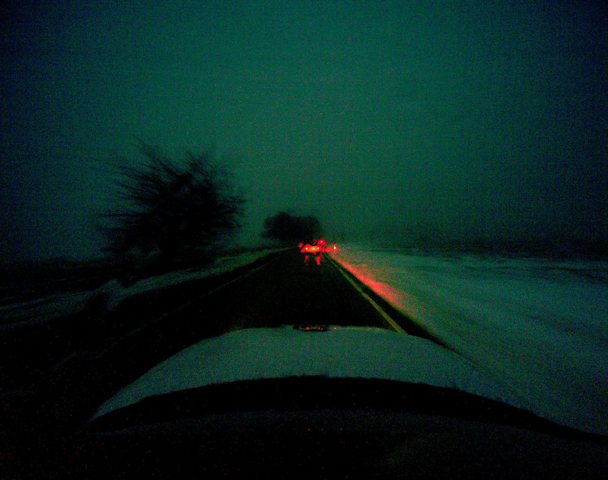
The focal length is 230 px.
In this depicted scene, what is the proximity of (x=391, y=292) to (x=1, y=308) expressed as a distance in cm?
936

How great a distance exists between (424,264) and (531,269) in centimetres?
489

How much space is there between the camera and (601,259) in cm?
1432

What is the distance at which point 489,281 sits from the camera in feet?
27.2

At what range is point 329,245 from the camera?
79.7 ft

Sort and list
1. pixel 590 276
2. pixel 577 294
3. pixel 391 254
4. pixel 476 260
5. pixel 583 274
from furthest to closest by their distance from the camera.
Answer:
pixel 391 254, pixel 476 260, pixel 583 274, pixel 590 276, pixel 577 294

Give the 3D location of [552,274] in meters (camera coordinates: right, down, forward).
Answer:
(10.37, 1.50, 9.65)

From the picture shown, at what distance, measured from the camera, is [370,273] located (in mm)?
9435

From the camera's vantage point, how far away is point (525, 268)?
1147 cm

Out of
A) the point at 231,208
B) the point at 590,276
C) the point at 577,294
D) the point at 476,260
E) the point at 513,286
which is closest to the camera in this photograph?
the point at 577,294

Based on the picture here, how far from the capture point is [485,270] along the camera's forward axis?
1103 cm

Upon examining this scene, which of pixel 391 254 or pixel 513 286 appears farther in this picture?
pixel 391 254

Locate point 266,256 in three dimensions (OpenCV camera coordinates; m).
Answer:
(-3.97, 1.68, 21.82)

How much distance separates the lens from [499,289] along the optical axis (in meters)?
7.04

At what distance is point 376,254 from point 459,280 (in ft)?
48.6

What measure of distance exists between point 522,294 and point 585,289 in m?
2.29

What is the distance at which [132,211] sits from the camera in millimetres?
11726

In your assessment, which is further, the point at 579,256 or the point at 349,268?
the point at 579,256

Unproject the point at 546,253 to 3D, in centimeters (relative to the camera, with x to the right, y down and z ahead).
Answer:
(2031, 124, 1940)

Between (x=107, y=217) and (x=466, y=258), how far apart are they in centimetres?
2239

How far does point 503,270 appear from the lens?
11.0 m

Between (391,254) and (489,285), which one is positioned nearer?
(489,285)

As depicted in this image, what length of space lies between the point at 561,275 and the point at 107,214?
20.9 meters
